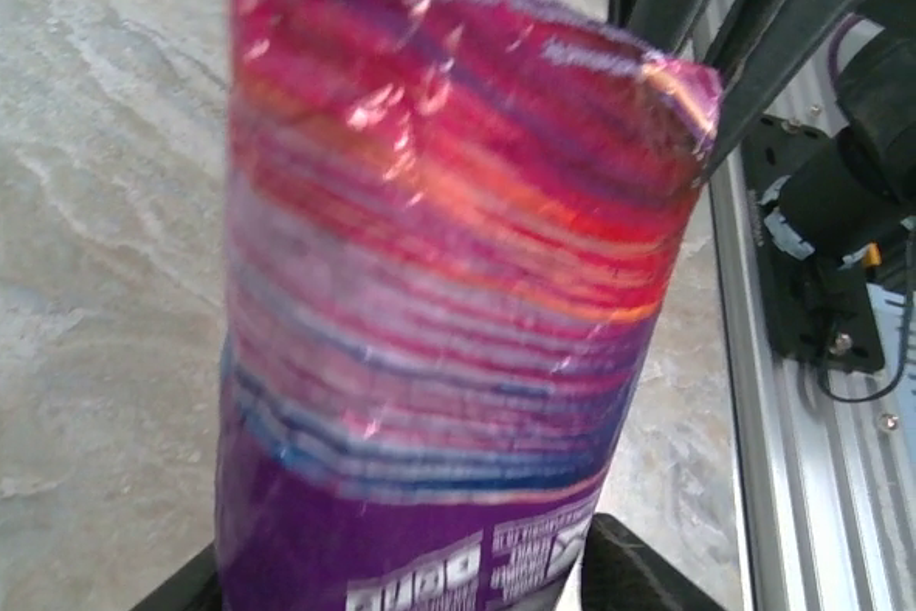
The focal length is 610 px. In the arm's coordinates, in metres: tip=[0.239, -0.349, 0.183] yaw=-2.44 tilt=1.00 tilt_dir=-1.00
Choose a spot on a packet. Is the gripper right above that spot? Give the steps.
Packet: pixel (436, 323)
Where the gripper would land: (426, 550)
Gap right in the image ≈ -0.010 m
Gap up in the image ≈ 0.010 m
Image right, in the arm's axes = (cos(yaw), sin(yaw)) = (cos(-2.44), sin(-2.44)) = (-0.764, -0.645)
Image up, in the arm's axes = (-sin(yaw), cos(yaw)) = (0.645, -0.764)
Move = gap right × image right + gap up × image up = -0.010 × (-0.764, -0.645) + 0.010 × (0.645, -0.764) = (0.014, -0.001) m
Goal = tip + move = (0.239, -0.349) + (0.014, -0.001) = (0.253, -0.350) m
Length of the move = √(0.014² + (-0.001)²) = 0.014 m
Lined up (within 0.02 m)? 0.014 < 0.02, so yes
